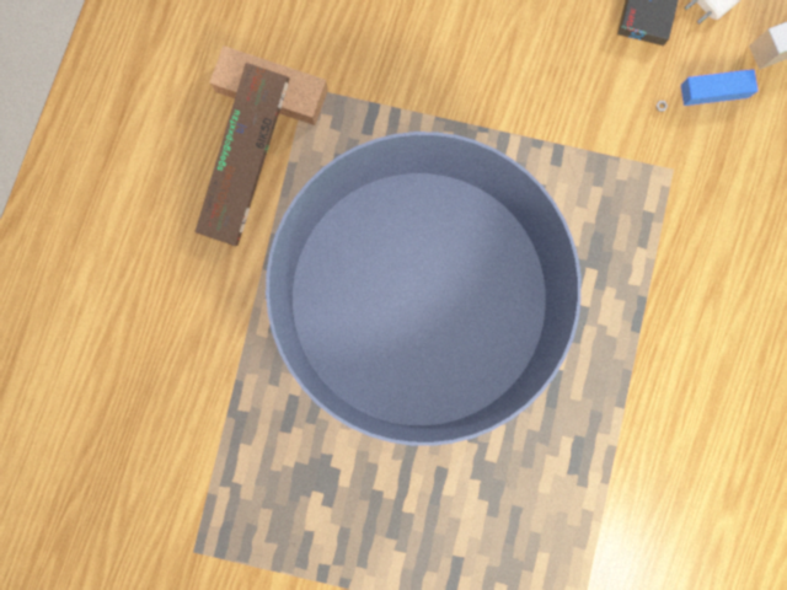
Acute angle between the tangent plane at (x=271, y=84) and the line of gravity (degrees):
79°
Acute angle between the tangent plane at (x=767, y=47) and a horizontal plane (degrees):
90°
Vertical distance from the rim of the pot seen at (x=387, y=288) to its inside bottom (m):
0.125 metres
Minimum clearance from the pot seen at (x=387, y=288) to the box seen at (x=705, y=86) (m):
0.202 metres
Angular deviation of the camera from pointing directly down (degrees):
5°
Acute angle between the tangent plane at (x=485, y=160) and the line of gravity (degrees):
1°
